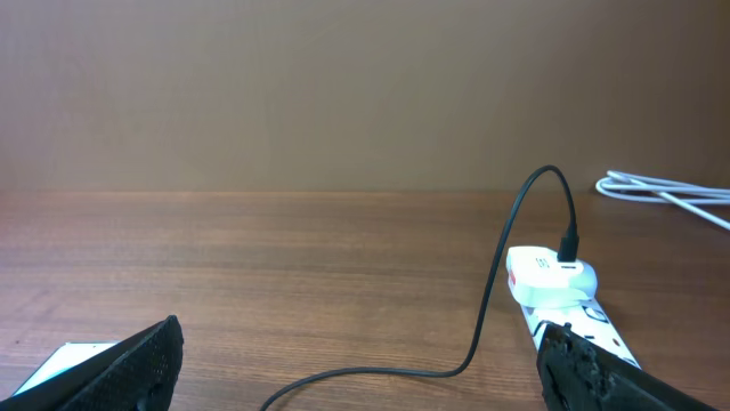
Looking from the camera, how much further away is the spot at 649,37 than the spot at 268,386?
8.4 inches
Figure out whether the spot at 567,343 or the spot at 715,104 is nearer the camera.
The spot at 567,343
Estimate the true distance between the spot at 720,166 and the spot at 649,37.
9.8 inches
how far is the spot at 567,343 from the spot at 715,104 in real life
27.0 inches
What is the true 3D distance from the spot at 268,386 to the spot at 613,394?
11.2 inches
